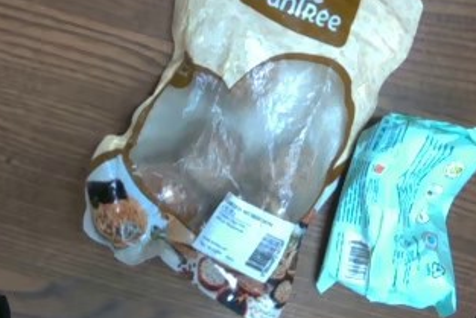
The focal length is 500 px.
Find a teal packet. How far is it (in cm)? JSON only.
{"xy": [420, 157], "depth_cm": 28.6}
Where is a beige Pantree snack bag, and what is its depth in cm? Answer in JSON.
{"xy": [210, 183], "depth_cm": 27.6}
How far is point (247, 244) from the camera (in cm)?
27.8
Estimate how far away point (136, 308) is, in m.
0.304
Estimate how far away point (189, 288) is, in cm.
30.7
